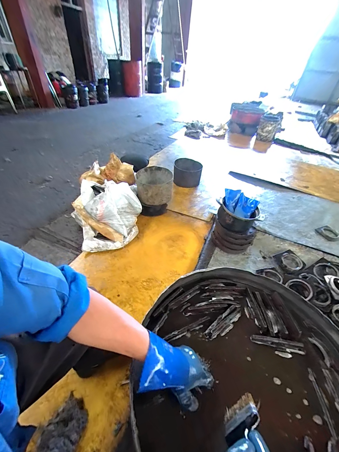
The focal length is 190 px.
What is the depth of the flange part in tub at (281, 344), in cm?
56.4
